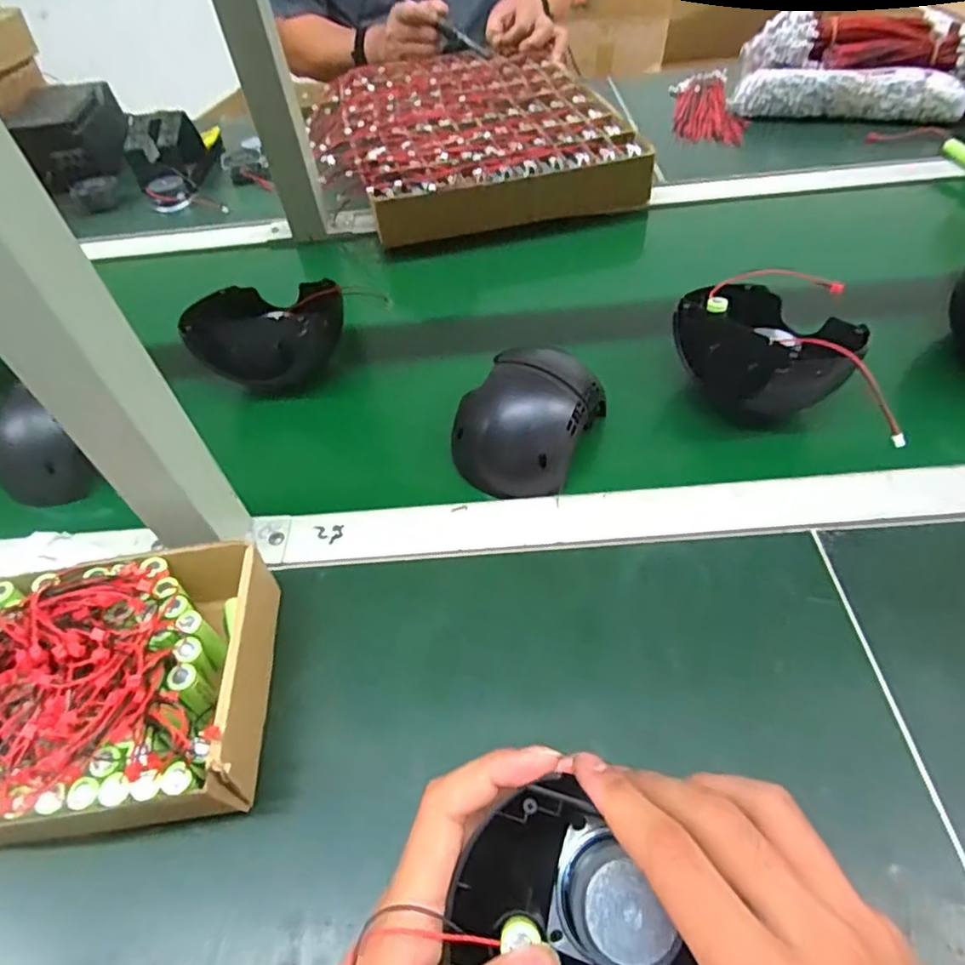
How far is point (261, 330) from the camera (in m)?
0.491
